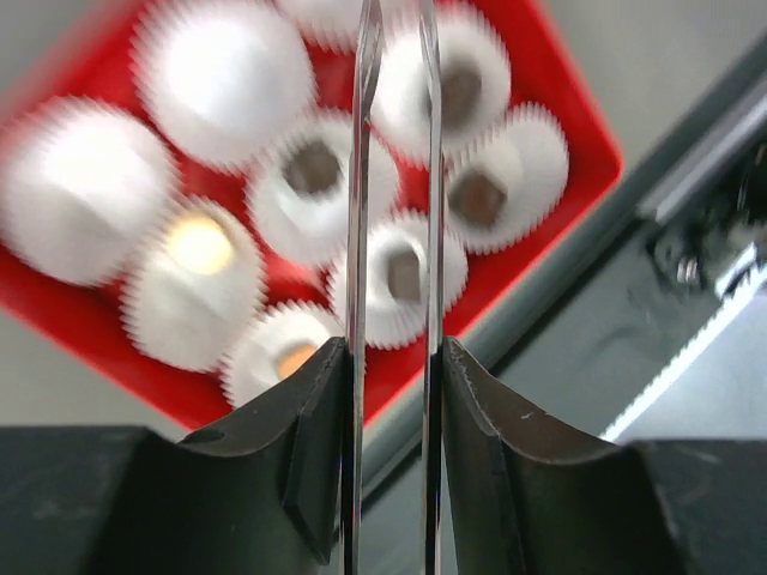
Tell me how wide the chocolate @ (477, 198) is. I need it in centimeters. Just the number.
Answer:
3.2
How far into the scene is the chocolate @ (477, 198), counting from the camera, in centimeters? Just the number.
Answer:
27.0
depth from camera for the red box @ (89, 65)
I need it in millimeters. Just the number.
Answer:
185
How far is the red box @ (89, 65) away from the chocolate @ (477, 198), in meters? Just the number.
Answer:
0.195
